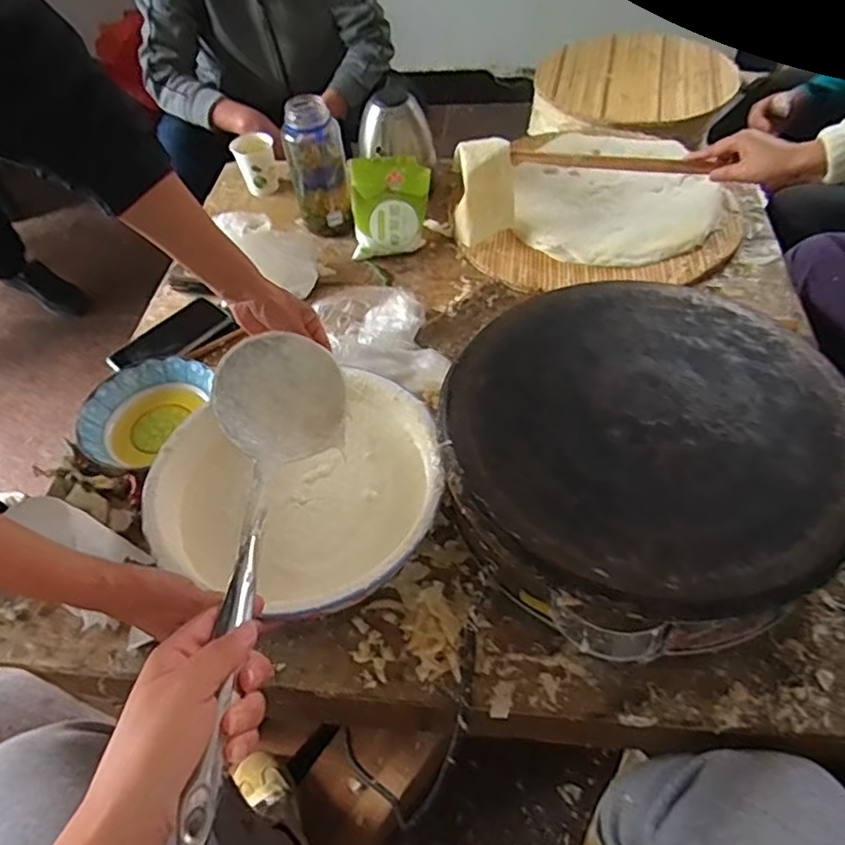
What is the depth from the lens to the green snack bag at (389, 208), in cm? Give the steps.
Edge pixels: (389, 157), (389, 256)
Actual size parallel to the image plane ~ 14.8 cm
Size in pixels = 256 - 157 = 99 px
Focal length ~ 630 px
Distance from the camera = focal length * actual size / size in pixels = 630 * 14.8 / 99 = 94.2 cm
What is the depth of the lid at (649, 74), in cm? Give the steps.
Edge pixels: (534, 87), (739, 72)
Actual size parallel to the image plane ~ 40.7 cm
Size in pixels = sqrt((739 - 534)**2 + (87 - 72)**2) = 206 px
Distance from the camera = focal length * actual size / size in pixels = 630 * 40.7 / 206 = 124.5 cm
